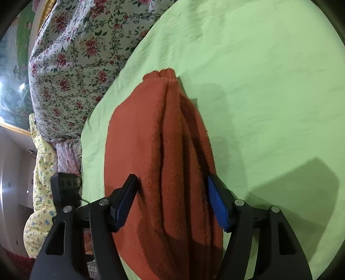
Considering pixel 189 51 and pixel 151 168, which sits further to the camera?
pixel 189 51

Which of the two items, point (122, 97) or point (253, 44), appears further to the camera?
point (122, 97)

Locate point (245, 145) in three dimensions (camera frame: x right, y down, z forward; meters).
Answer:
(0.057, 0.001, 0.093)

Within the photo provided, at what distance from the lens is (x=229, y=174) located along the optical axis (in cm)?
9.8

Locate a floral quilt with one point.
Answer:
(71,53)

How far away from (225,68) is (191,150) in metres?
0.092

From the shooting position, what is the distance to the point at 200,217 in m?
0.090

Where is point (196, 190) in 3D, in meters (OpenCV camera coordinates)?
(0.019, 0.036, 0.098)

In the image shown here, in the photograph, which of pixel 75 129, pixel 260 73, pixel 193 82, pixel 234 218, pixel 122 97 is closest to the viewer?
pixel 234 218

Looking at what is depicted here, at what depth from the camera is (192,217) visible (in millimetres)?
90

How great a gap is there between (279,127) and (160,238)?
0.116 m

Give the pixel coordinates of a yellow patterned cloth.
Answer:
(40, 172)

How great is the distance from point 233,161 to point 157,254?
0.303 feet

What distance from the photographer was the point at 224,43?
4.57 inches

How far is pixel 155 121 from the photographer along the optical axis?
106 mm

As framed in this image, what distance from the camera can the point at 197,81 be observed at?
14.1 centimetres

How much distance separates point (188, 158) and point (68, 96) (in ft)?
1.506

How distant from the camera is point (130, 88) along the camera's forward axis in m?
0.271

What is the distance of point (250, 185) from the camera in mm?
83
